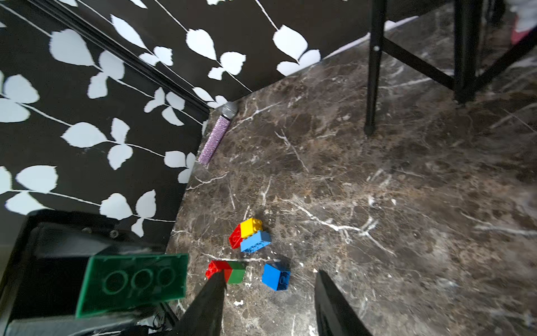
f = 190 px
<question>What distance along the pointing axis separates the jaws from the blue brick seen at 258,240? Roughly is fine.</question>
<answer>0.23 m.</answer>
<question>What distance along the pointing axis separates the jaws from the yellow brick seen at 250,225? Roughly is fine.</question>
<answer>0.26 m.</answer>
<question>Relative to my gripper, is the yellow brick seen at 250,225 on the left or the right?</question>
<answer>Left.</answer>
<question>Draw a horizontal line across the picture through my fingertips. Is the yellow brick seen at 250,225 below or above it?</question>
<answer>Above.</answer>
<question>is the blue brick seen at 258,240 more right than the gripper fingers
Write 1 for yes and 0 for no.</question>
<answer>0</answer>
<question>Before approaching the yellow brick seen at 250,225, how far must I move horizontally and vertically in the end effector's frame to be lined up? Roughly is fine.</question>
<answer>0.04 m to the left, then 0.20 m down.</answer>
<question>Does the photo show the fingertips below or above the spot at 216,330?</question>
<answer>Above.</answer>
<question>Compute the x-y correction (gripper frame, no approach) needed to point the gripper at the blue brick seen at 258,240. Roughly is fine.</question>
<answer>0.02 m to the left, then 0.21 m down.</answer>
